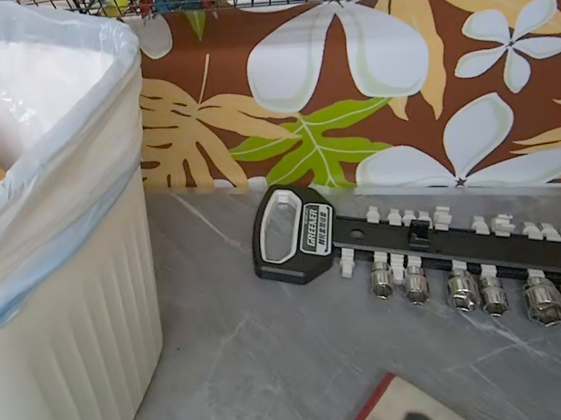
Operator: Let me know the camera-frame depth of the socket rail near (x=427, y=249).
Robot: 554mm.
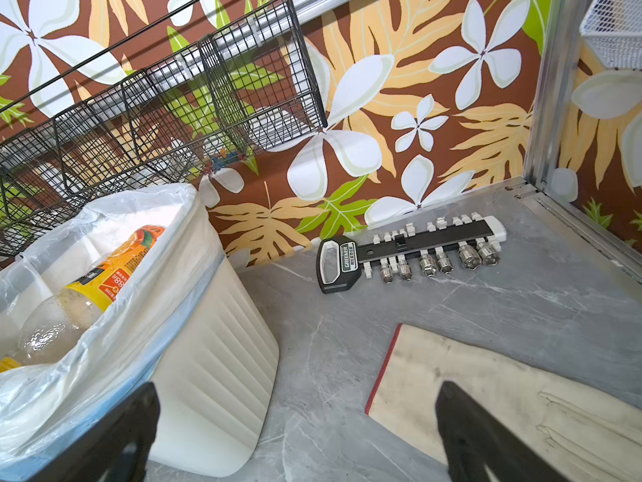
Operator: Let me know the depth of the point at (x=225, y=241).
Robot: 619mm.
